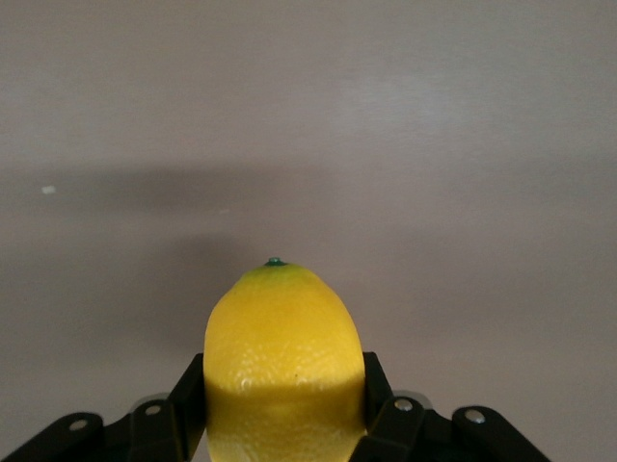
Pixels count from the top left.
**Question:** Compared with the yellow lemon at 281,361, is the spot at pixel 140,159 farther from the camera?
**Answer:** Yes.

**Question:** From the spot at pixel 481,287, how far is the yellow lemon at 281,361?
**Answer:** 0.212 meters.

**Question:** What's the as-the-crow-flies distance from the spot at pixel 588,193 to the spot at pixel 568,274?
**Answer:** 0.063 meters.

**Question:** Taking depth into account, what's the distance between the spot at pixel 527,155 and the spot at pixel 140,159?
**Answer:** 0.270 meters.

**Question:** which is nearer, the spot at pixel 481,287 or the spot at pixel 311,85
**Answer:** The spot at pixel 311,85.

